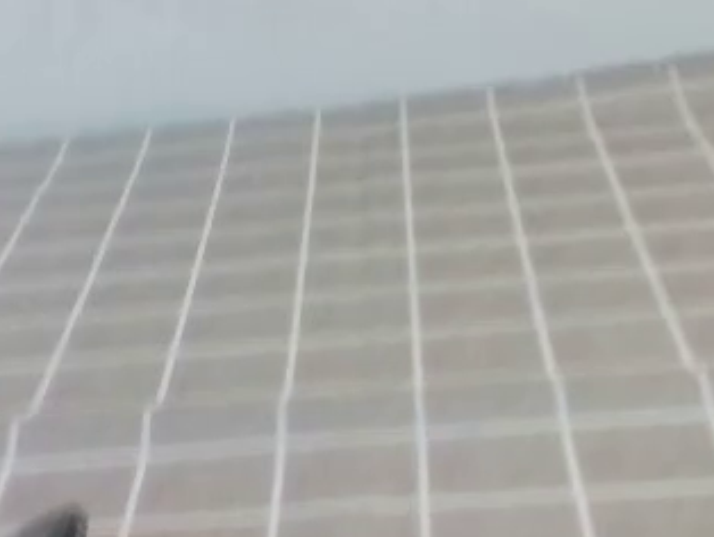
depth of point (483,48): 72.0 centimeters
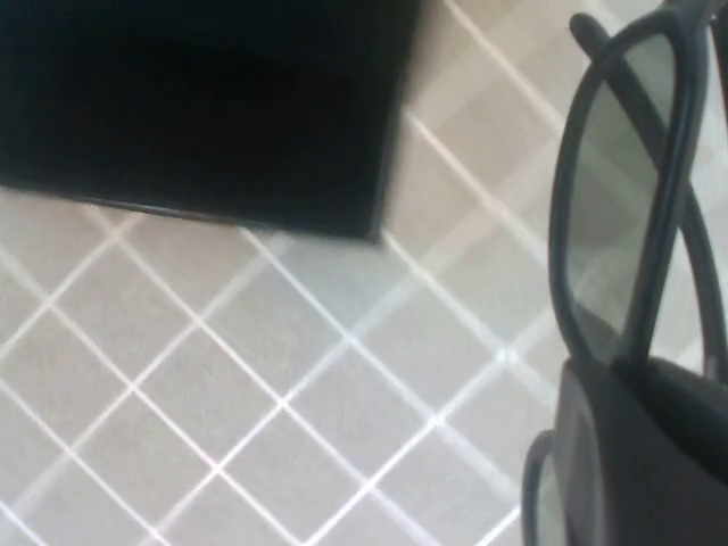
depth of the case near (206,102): 24.5 centimeters
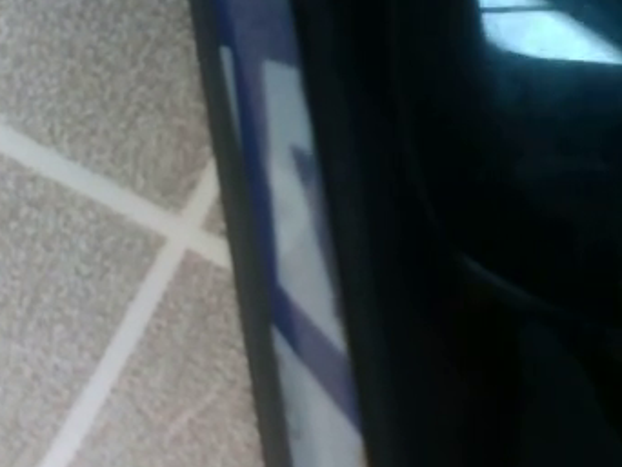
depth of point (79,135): 11.6 centimeters
